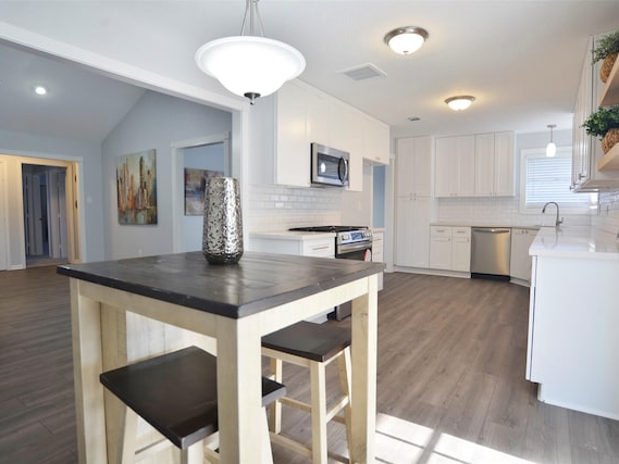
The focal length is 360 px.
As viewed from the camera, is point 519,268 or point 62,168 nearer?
point 519,268

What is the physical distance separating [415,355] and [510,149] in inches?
174

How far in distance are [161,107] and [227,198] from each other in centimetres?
489

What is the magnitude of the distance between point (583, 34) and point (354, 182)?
2.59 meters

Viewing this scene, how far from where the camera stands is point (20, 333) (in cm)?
327

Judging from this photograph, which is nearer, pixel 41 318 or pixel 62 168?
pixel 41 318

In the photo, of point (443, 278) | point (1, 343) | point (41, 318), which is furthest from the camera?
point (443, 278)

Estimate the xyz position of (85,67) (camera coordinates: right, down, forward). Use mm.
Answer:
(-1484, -1090, 2439)

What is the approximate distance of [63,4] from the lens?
2.20 m

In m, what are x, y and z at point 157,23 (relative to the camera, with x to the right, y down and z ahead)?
(-1.07, -1.47, 2.58)

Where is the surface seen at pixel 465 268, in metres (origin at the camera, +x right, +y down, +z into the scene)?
(2.53, 0.60, 5.84)

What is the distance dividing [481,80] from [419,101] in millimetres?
811

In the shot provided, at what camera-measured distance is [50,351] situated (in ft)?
9.38

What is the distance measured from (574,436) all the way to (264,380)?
166 cm

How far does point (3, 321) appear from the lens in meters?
3.62

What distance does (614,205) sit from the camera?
3.33 meters

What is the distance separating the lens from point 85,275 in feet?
4.04

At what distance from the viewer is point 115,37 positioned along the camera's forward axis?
2.48 m

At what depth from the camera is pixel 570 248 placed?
209 centimetres

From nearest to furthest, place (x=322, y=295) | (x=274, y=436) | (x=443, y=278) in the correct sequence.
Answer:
(x=322, y=295), (x=274, y=436), (x=443, y=278)

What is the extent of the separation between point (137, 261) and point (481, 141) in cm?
589

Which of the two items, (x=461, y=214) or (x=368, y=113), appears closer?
(x=368, y=113)

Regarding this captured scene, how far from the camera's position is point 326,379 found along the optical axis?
2.39 metres
